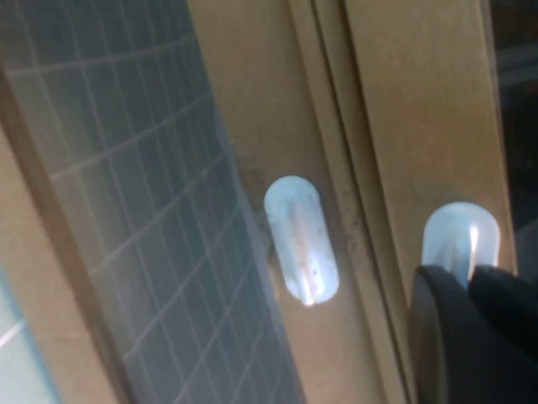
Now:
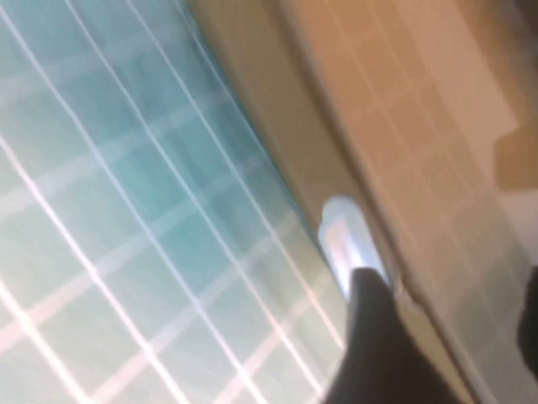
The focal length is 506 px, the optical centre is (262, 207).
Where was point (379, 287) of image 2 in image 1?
on the gripper
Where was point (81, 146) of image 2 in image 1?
out of view
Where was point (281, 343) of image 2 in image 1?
out of view
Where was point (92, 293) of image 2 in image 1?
out of view
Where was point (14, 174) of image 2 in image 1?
out of view
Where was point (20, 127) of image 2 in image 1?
out of view
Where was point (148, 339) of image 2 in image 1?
out of view
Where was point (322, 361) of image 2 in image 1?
out of view
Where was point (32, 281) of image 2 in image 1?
out of view
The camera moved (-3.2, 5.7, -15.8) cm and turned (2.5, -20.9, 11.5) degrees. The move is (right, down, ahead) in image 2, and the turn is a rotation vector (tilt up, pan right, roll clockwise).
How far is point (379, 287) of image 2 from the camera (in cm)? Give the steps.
Match in image 1: it moves with the camera, so can't triangulate
Depth ≈ 10.2 cm
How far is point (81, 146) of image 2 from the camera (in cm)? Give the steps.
Match in image 1: out of view, so can't triangulate
Depth ≈ 29.3 cm
